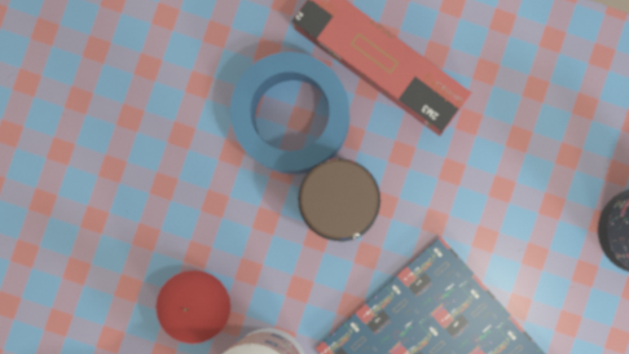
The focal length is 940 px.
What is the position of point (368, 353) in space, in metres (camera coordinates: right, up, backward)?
(0.053, -0.175, -0.929)

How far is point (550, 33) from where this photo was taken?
37.66 inches

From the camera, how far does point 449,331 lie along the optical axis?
926 millimetres

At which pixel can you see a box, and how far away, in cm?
[379,59], 92.4 cm

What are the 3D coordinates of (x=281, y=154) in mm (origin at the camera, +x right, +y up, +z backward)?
(-31, 21, -913)

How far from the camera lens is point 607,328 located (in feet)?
3.058

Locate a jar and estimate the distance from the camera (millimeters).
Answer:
(339, 200), 831 millimeters

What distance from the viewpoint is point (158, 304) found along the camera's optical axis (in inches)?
35.64

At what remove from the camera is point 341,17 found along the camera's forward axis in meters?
0.929

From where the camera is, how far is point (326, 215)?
2.724 feet

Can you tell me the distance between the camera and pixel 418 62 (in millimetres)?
922

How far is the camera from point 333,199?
32.72 inches
